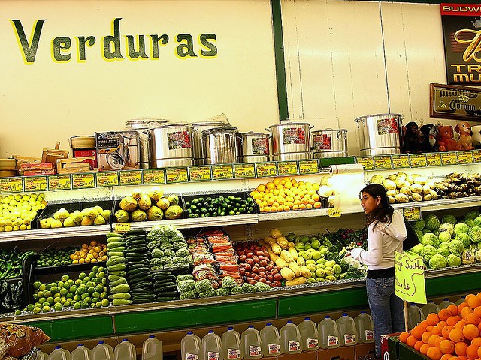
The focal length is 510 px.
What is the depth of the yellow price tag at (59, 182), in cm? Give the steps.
Endpoints: (47, 183), (71, 182)
Actual size ≈ 23.4 cm
Size in pixels = √((71 - 47)² + (183 - 182)²) = 24 px
Distance from the camera = focal length × actual size / size in pixels = 510 × 23.4 / 24 = 497.2 cm
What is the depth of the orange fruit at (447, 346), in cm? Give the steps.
Endpoints: (438, 346), (454, 346)
Actual size ≈ 9.1 cm
Size in pixels = 454 - 438 = 16 px
Distance from the camera = focal length × actual size / size in pixels = 510 × 9.1 / 16 = 290.1 cm
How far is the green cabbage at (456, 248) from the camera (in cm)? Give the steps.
Endpoints: (458, 239), (458, 256)
Actual size ≈ 17.4 cm
Size in pixels = 256 - 239 = 17 px
Distance from the camera = focal length × actual size / size in pixels = 510 × 17.4 / 17 = 522.0 cm
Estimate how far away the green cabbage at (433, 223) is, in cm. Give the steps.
Endpoints: (432, 214), (432, 231)
Actual size ≈ 21.2 cm
Size in pixels = 231 - 214 = 17 px
Distance from the camera = focal length × actual size / size in pixels = 510 × 21.2 / 17 = 636.0 cm
